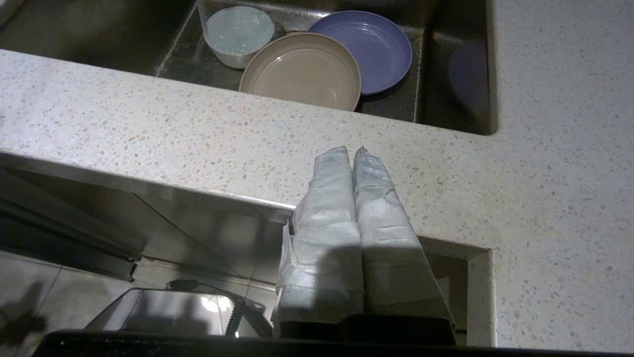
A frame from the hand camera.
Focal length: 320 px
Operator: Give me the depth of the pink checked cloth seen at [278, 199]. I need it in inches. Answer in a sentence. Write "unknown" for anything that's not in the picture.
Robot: unknown
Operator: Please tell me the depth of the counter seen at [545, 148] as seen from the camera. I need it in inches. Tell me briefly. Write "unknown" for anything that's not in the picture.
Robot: About 10.3 inches from the camera.
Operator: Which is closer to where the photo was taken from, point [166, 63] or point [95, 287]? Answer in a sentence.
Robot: The closer one is point [166, 63].
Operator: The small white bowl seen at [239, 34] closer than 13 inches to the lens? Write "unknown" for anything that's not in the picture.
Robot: no
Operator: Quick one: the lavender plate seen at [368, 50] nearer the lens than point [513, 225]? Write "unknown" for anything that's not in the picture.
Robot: no
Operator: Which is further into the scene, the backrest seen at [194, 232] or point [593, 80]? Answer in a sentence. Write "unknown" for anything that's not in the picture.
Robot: unknown
